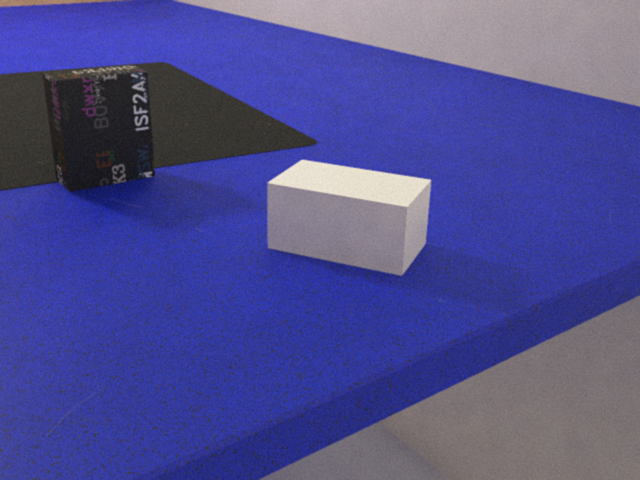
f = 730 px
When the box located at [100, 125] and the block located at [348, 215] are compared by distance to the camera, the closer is the block.
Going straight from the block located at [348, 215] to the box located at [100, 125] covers 218 mm.
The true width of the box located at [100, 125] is 73 mm.
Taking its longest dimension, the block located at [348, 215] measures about 100 mm.
